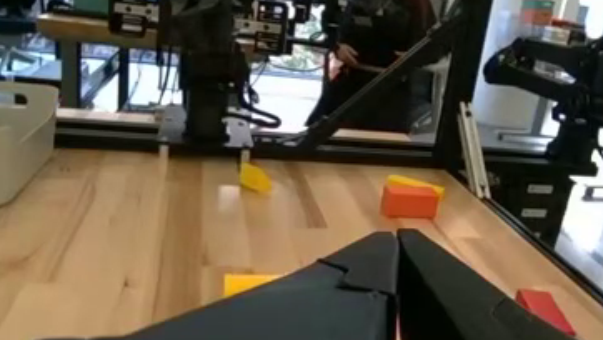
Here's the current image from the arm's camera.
Could you estimate how far the spot at (395, 252) is from the camera (cm)? No need to be exact. Spell it out. nine centimetres
What's the camera depth reading for the spot at (205, 89) (cm)? No need to be exact. Spell it out. seventy-three centimetres
I'm trying to tell which is farther from the camera, the spot at (452, 182) or the spot at (95, 179). the spot at (452, 182)
If I'm looking through this camera, how far away is the spot at (470, 45) (cm)? No need to be exact. Spell it out. seventy-seven centimetres
Which would the camera see as farther away: the spot at (275, 185) or the spot at (180, 290)? the spot at (275, 185)
Taking depth into account, what's the distance between the spot at (452, 182) and the spot at (205, 89) (cm)? No need to be exact. Spell it out. thirty-seven centimetres
If you stretched a string from the spot at (470, 45) straight to the spot at (395, 252), how long would it be (cm)? No need to be exact. Spell it out. seventy-four centimetres
